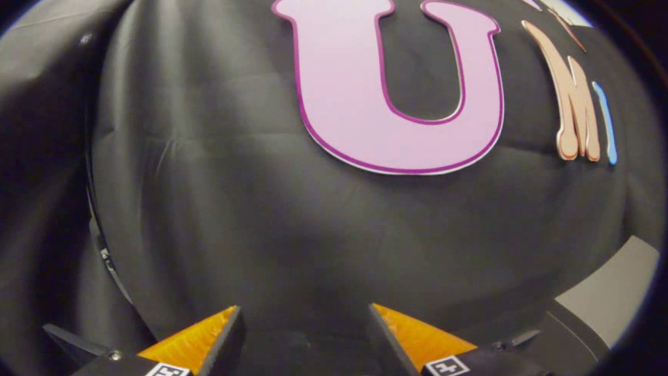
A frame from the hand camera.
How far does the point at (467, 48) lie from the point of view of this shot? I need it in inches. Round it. Roughly 9 inches.
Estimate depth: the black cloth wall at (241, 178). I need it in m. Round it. I'd say 0.27 metres.
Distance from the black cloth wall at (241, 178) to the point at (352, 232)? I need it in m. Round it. I get 0.15 metres.
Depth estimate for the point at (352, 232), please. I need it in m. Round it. 0.29 metres from the camera.
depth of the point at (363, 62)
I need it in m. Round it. Roughly 0.25 metres.
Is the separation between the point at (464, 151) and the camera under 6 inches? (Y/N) N
